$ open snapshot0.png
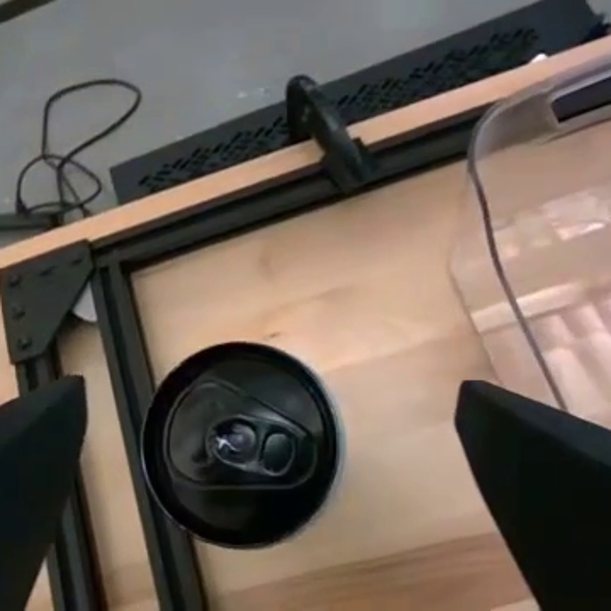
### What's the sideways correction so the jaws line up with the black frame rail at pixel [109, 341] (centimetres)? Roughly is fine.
Left 8 centimetres.

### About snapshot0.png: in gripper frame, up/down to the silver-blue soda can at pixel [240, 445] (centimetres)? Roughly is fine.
Down 3 centimetres.

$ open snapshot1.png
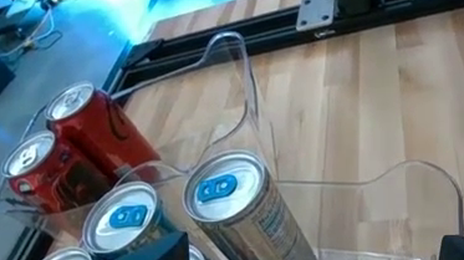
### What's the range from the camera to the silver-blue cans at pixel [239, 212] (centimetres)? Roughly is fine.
Roughly 22 centimetres.

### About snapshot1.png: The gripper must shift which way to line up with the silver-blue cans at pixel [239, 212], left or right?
Left.

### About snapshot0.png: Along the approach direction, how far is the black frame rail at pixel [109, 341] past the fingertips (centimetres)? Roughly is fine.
Roughly 19 centimetres.

